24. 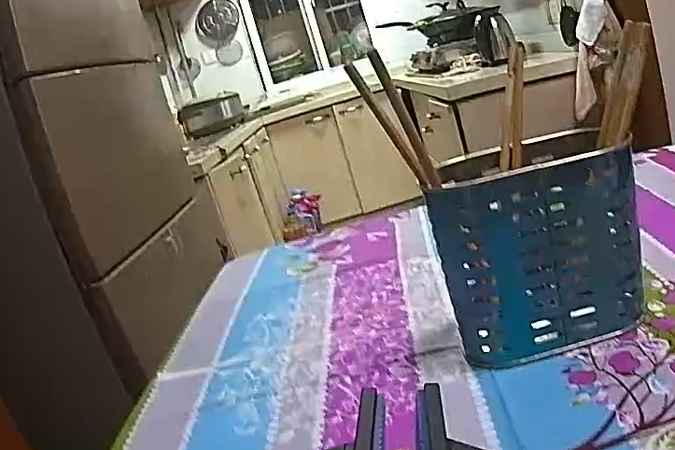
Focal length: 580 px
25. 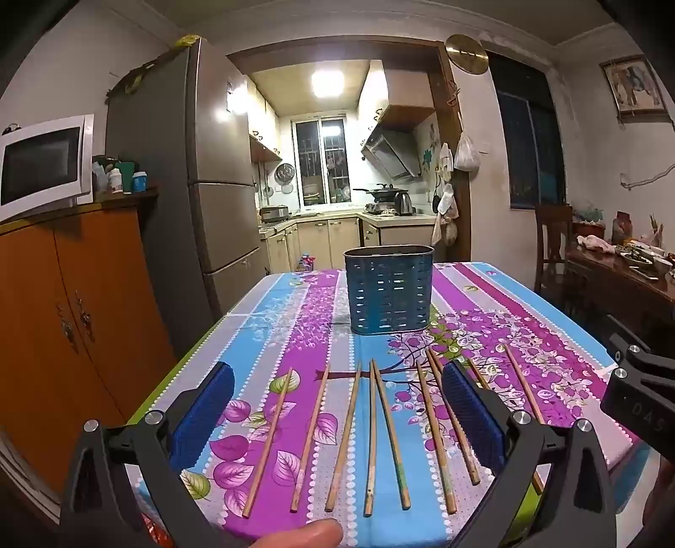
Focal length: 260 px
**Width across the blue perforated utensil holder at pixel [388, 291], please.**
Somewhere near 14.7 cm.

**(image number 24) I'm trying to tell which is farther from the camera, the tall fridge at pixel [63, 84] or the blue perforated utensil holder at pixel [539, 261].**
It's the tall fridge.

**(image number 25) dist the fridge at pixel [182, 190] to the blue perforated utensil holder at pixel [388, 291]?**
My estimate is 85.3 cm.

